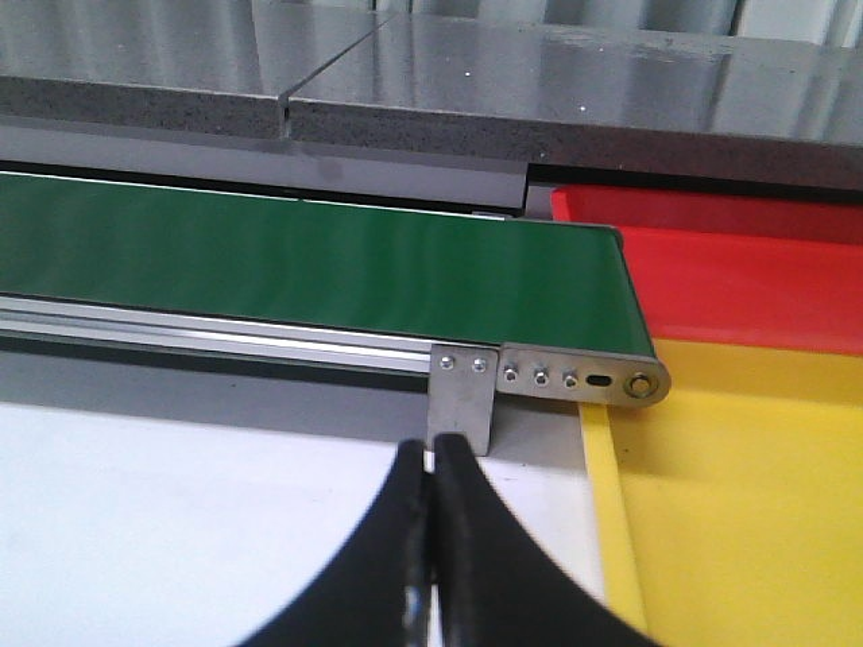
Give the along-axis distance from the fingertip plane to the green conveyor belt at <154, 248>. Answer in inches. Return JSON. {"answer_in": 11.0}
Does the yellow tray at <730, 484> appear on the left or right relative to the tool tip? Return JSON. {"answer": "right"}
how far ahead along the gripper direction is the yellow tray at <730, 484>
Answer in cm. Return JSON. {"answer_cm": 19.2}
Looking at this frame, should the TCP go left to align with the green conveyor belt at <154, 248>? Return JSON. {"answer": true}
